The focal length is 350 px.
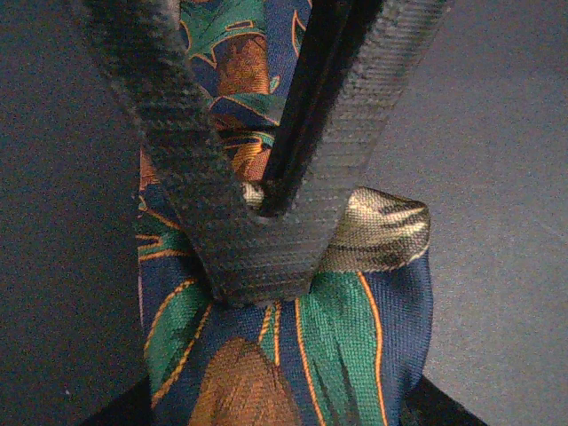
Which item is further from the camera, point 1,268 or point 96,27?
point 1,268

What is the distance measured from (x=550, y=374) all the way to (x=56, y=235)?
15.7 cm

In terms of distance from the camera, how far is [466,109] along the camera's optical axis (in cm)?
13.7

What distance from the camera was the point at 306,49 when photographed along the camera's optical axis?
69 millimetres

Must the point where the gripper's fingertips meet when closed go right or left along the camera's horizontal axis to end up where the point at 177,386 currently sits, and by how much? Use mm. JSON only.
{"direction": "left", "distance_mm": 18}

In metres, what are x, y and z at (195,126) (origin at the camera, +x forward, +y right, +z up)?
(0.044, -0.011, 0.011)

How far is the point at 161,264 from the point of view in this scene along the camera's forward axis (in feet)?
0.199

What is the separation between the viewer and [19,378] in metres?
0.092

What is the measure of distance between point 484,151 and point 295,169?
0.108 meters

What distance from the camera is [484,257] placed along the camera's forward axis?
116 millimetres

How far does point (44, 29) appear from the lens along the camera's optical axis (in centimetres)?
13.2

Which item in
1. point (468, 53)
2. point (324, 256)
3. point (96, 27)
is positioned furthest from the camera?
point (468, 53)

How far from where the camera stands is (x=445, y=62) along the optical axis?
0.145 m

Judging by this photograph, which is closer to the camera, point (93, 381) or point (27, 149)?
point (93, 381)

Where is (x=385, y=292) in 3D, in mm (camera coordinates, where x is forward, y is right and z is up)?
(61, 18, -13)

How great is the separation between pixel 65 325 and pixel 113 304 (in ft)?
0.045

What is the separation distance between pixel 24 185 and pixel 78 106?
3.3 centimetres

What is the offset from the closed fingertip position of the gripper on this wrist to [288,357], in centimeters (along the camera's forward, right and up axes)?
(-4.0, 0.0, 1.0)

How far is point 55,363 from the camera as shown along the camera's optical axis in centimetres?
9.4

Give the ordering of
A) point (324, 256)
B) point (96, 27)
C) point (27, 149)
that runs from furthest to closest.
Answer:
point (27, 149), point (324, 256), point (96, 27)

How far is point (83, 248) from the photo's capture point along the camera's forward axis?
0.106 meters

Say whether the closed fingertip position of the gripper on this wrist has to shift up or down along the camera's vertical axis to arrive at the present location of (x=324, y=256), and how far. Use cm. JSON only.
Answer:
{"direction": "up", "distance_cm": 2.5}

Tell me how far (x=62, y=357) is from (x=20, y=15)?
129mm

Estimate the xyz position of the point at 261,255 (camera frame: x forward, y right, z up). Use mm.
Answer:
(57, -4, -6)

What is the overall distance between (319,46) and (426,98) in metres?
0.090

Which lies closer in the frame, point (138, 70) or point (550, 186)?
point (138, 70)

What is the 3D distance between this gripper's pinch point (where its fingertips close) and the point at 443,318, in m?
0.050
